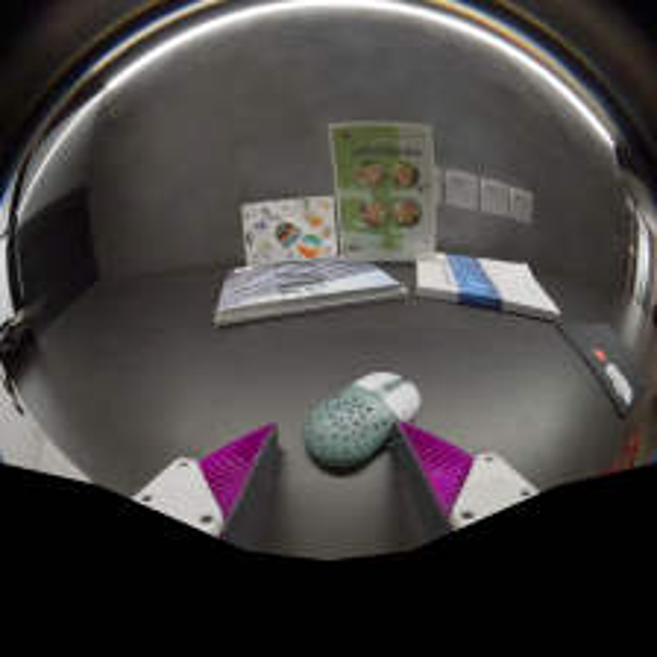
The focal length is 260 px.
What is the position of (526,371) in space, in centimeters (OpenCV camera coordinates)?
(24.3, 5.3, 24.2)

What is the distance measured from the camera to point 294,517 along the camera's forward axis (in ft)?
0.443

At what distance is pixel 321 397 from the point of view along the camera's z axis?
23.4 cm

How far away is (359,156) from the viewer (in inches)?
16.77

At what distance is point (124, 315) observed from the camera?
15.88 inches

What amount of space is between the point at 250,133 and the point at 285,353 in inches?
21.10

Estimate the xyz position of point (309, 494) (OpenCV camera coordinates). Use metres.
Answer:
(-0.014, 0.116, 0.151)

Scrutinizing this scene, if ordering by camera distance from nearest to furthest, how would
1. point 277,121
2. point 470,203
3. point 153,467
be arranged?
point 153,467, point 277,121, point 470,203

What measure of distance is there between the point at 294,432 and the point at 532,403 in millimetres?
245

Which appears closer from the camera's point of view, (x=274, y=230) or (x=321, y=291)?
(x=321, y=291)

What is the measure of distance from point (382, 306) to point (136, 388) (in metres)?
0.364

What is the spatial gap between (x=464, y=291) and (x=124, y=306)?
2.258ft

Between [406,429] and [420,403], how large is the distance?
75 millimetres

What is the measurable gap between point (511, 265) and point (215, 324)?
638 mm

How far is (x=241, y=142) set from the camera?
1.535 feet

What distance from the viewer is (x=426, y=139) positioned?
0.385 m

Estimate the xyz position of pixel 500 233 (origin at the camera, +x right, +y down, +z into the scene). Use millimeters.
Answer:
(460, -254, 541)

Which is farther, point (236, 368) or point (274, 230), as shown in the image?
point (274, 230)

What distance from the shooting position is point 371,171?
0.441m

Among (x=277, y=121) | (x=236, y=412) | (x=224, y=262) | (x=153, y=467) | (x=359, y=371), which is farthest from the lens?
(x=224, y=262)

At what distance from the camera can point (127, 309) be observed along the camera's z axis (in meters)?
0.424

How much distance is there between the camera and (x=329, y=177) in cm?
51.6

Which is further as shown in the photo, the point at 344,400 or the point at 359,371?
the point at 359,371
